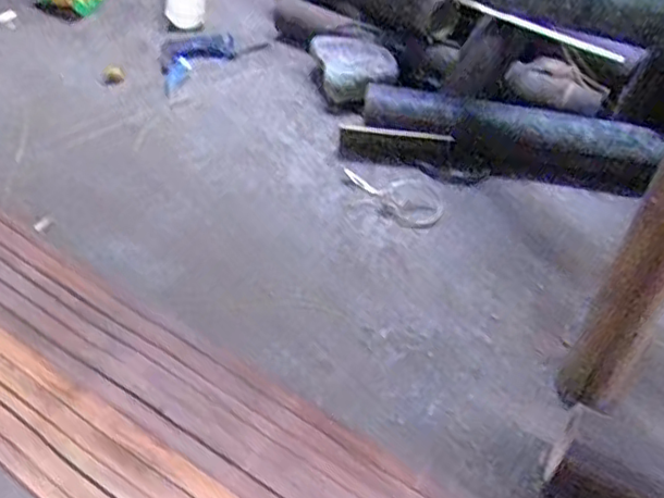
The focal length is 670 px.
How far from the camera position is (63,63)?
1.056 m

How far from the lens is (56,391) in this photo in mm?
673

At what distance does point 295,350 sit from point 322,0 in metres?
0.677

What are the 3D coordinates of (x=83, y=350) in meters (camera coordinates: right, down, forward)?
(-0.262, 0.107, 0.708)

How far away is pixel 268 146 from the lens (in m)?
0.949

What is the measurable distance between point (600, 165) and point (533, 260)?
0.180m

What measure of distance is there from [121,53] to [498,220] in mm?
649

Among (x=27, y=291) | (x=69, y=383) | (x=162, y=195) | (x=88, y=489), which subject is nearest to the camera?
(x=88, y=489)

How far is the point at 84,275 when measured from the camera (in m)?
0.777

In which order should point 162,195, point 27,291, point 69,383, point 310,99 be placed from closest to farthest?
point 69,383 < point 27,291 < point 162,195 < point 310,99

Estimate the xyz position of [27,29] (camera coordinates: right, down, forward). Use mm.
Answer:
(-507, -366, 1120)

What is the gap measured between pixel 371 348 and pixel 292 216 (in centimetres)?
21.4

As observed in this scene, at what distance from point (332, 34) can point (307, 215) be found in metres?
0.330

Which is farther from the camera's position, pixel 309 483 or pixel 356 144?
pixel 356 144

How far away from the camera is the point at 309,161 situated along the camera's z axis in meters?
0.922

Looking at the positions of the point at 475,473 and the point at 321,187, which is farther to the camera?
the point at 321,187

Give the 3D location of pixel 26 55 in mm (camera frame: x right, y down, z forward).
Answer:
(-490, -310, 1077)

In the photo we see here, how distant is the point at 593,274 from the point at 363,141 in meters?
0.347

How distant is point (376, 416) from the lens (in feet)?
2.205

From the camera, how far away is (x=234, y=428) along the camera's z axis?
656 mm

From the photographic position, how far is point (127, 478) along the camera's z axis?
0.622m

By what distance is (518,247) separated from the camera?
83.6 centimetres

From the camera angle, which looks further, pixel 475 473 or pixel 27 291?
pixel 27 291
